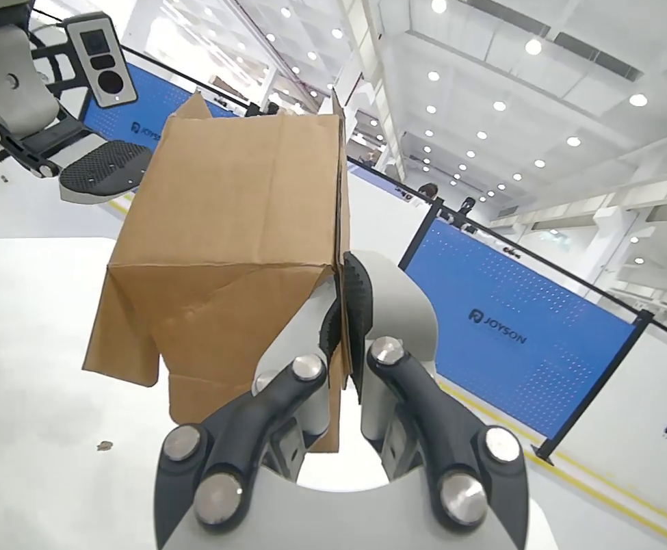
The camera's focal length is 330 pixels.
From where this photo was taken, how far away is pixel column 205, row 356, in meters? Pixel column 205, row 356 lies at roughly 0.140 meters from the camera.
What depth would a depth sensor at the camera report for pixel column 167, row 477, in meters? Relative to the camera, pixel column 167, row 477 sits at a depth of 0.065 meters.
need distance pixel column 112, row 328 to pixel column 167, row 477
Answer in meters. distance from pixel column 112, row 328 to pixel column 167, row 477 is roughly 0.083 meters
depth check: pixel column 112, row 328 vs pixel column 0, row 264, which is farther Of the two, pixel column 112, row 328 and pixel column 0, row 264, the farther is pixel column 0, row 264.
What depth would a depth sensor at the camera report for pixel column 581, row 21, in meters? The z-distance from the camera to pixel column 581, row 21 is 2.881 meters.
What distance is pixel column 597, row 113 from the camera at, in meters? Pixel column 597, row 113 sits 3.863 meters from the camera.
